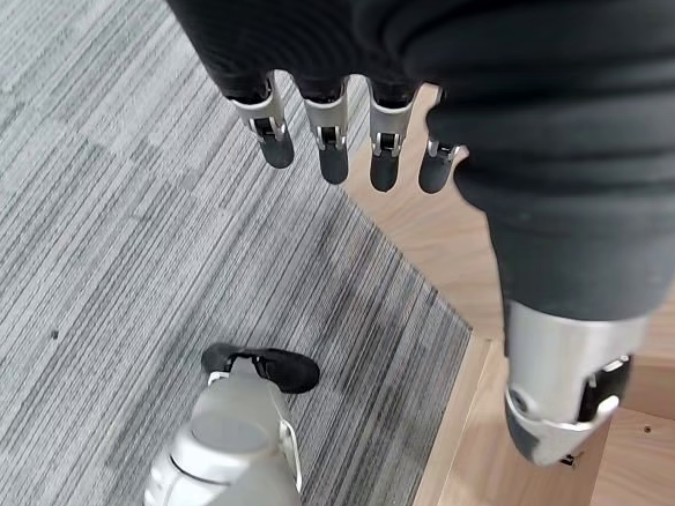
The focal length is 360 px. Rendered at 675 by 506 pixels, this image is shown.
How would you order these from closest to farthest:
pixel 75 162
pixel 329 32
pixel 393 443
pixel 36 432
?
pixel 329 32
pixel 36 432
pixel 75 162
pixel 393 443

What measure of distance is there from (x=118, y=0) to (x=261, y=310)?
527mm

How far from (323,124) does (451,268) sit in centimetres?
45.3

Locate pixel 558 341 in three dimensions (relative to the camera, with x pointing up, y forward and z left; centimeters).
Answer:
(-1.7, 6.8, -4.4)

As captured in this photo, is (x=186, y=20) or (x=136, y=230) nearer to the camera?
(x=186, y=20)

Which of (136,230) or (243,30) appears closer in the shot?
(243,30)

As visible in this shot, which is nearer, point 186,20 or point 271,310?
point 186,20

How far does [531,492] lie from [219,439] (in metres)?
0.621

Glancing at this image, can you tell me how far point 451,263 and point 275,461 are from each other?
0.391 m

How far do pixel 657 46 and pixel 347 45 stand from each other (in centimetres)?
5.1

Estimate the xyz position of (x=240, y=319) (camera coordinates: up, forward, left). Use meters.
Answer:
(-0.104, 0.570, 0.151)

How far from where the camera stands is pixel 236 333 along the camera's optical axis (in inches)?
22.25

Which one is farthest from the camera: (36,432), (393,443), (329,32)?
(393,443)

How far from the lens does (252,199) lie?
23.75 inches

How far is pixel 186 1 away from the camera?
0.075 m

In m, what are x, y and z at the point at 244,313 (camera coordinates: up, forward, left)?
(-0.096, 0.573, 0.146)

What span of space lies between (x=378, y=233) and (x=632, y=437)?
0.612 meters

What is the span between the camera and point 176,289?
551 millimetres

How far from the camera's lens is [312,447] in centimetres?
57.5

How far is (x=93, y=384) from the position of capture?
1.655 ft

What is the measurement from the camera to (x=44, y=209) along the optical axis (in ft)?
1.705

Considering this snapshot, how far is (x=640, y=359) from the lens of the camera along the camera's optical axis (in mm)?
409

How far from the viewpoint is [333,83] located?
11.7cm
